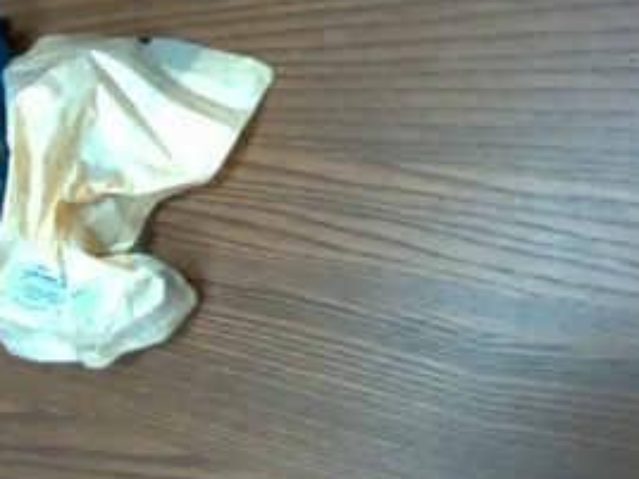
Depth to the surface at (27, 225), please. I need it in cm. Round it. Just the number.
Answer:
37
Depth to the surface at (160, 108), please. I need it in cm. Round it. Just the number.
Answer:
39
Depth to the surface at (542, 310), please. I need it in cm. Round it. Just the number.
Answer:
35
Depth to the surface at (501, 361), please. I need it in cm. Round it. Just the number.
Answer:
35
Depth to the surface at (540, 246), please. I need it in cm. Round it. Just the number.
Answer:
35
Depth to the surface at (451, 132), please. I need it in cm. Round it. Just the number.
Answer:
37
